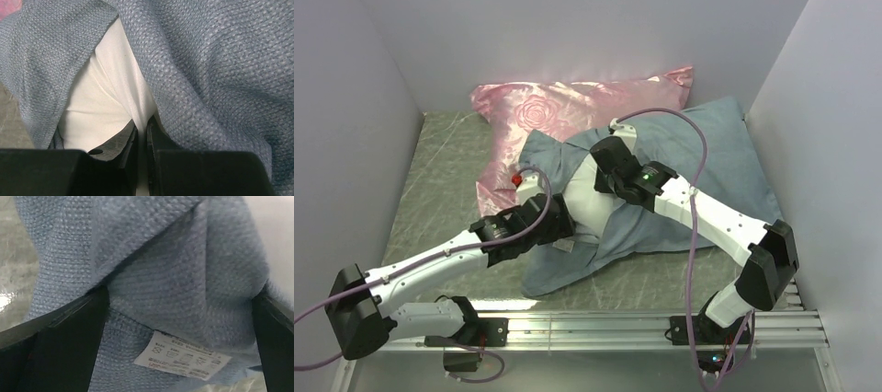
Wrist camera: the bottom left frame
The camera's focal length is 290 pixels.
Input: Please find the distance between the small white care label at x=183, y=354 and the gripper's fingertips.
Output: 3.6 cm
